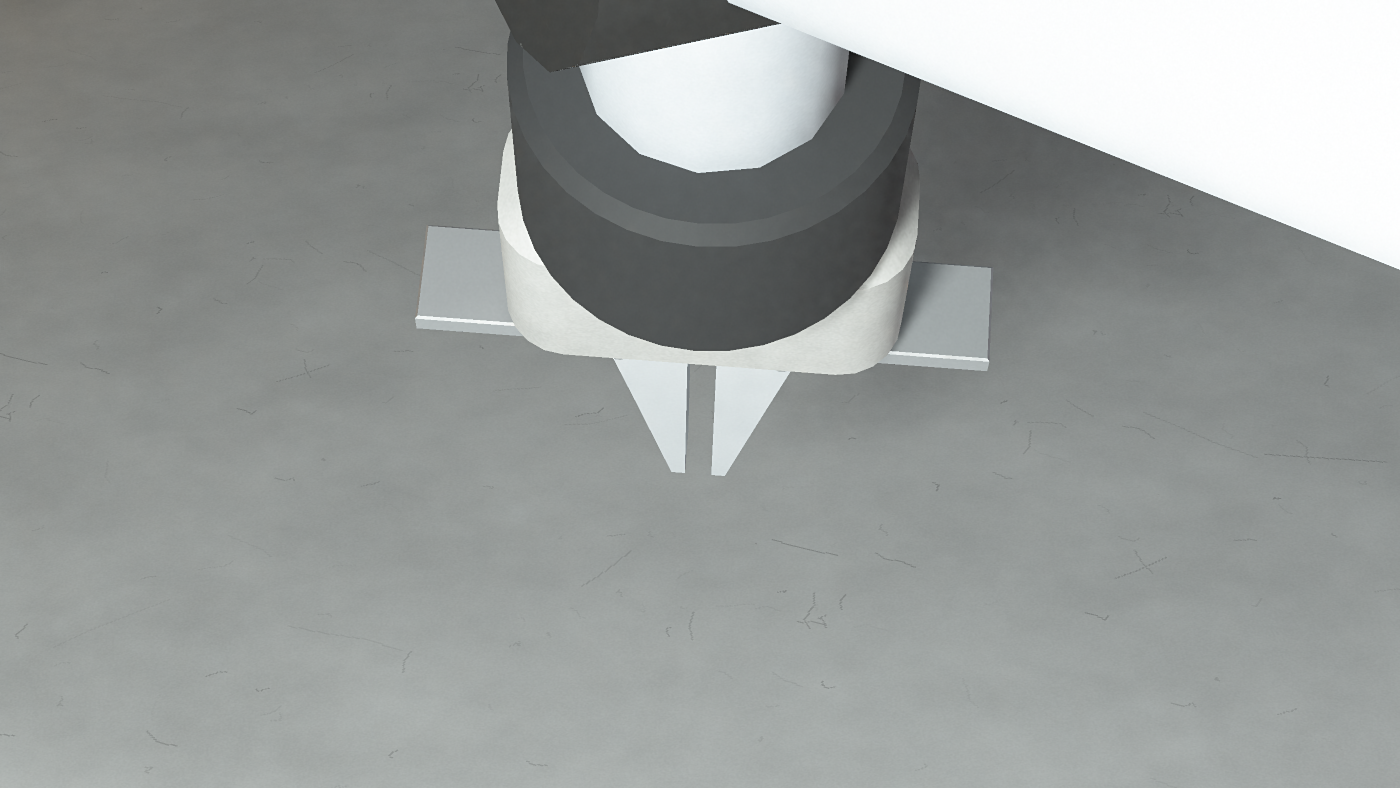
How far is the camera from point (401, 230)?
3.771 feet

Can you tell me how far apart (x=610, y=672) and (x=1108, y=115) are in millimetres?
529

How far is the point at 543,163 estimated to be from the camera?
0.531 m

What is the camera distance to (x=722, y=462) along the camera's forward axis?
70.6 centimetres

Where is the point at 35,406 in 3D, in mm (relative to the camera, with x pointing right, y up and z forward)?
(-229, -4, 1037)

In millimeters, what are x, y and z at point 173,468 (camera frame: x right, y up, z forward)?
(-174, -25, 995)

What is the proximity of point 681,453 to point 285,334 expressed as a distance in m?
0.403

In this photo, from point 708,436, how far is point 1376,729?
0.258 m

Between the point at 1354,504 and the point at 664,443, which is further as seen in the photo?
the point at 1354,504

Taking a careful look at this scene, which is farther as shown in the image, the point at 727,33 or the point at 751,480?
the point at 751,480

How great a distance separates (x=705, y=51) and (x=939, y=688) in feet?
1.343

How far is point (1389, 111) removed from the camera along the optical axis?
1.059 ft

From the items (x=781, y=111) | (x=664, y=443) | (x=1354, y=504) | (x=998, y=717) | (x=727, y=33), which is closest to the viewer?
(x=727, y=33)

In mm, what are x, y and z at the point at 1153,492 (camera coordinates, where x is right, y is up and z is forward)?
(144, -31, 957)

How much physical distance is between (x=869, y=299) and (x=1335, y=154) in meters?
0.257

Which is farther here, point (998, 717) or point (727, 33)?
point (998, 717)

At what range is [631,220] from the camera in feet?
1.724

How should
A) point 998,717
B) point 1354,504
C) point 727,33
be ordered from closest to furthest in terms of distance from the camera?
point 727,33, point 998,717, point 1354,504

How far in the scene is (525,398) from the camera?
1028mm

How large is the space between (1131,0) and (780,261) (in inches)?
7.24

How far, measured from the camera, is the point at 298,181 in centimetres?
119.3

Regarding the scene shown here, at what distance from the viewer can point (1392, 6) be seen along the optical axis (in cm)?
32.3

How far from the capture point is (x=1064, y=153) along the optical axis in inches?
46.77
